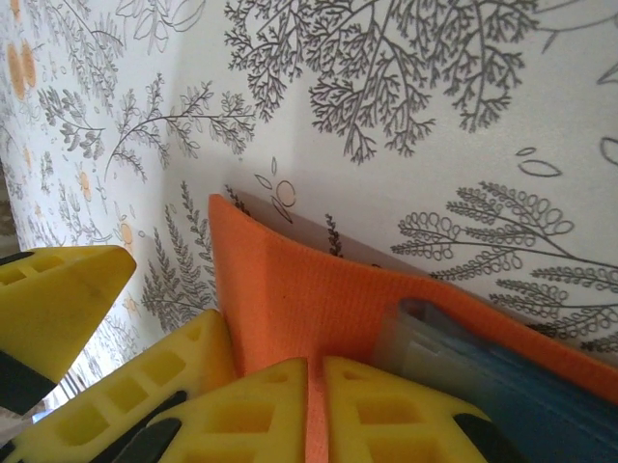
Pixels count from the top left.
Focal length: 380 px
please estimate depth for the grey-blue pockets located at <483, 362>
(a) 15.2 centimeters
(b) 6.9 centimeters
(b)
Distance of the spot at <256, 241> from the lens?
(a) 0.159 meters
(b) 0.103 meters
(b)
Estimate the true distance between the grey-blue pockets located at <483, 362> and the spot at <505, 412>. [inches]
0.4 inches
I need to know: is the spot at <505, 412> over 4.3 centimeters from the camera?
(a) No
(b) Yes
(b)
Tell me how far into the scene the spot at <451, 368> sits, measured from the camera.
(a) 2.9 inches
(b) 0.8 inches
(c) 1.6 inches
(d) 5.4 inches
(a)
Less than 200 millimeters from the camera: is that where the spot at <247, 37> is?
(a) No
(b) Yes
(b)
